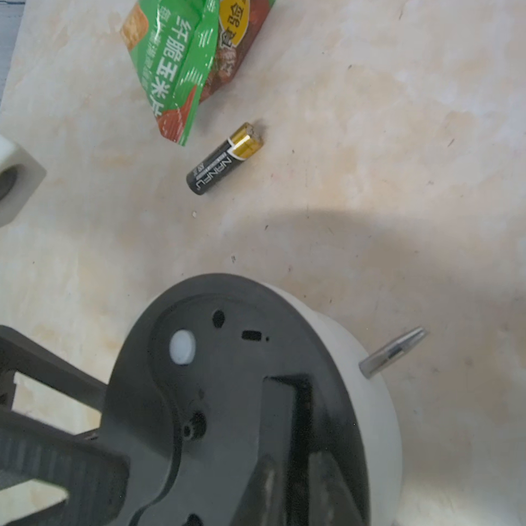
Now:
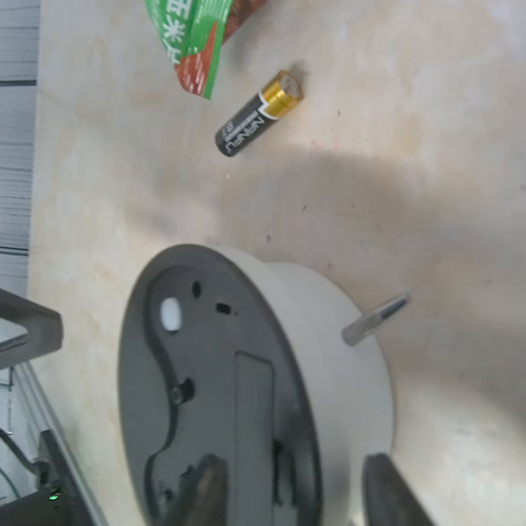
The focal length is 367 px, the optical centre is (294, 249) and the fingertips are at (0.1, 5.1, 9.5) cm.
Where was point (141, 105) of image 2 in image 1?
[107, 167]
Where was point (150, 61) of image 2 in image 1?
[122, 130]
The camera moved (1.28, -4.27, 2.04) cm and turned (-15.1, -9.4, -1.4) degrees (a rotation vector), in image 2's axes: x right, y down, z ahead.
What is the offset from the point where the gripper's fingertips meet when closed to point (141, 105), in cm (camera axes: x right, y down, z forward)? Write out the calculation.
Same point in image 1: (107, 167)
Lens distortion: small
With the camera's turn undone = (107, 167) rotated by (15.1, 9.4, 1.4) degrees = (167, 62)
Disparity in y = 62 - 105 = -43 px
Pixels from centre = 62 - 249 = -187 px
Depth = (focal length * move down - pixels from centre * move ahead) / disparity = (367 * (-4.27) - (-187) * 2.04) / (-43) = (-1567.09 - (-381.48)) / (-43) = -1185.61 / (-43) = 27.6 cm
Right of the camera: about -11.6 cm
Down from the camera: about -10.2 cm
Offset = (right, down, depth) - fingertips = (-11.6, -10.2, 27.6) - (0.1, 5.1, 9.5) = (-11.7, -15.3, 18.1) cm
Between the fingers? no
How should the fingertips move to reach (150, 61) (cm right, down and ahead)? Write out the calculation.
Same point in image 1: (122, 130)
Lens distortion: small
With the camera's turn undone = (122, 130) rotated by (15.1, 9.4, 1.4) degrees = (178, 18)
Disparity in y = 18 - 61 = -43 px
Pixels from centre = 18 - 249 = -231 px
Depth = (focal length * move down - pixels from centre * move ahead) / disparity = (367 * (-4.27) - (-231) * 2.04) / (-43) = (-1567.09 - (-471.24)) / (-43) = -1095.85 / (-43) = 25.5 cm
Right of the camera: about -10.1 cm
Down from the camera: about -12.3 cm
Offset = (right, down, depth) - fingertips = (-10.1, -12.3, 25.5) - (0.1, 5.1, 9.5) = (-10.2, -17.4, 16.0) cm
Between the fingers? no
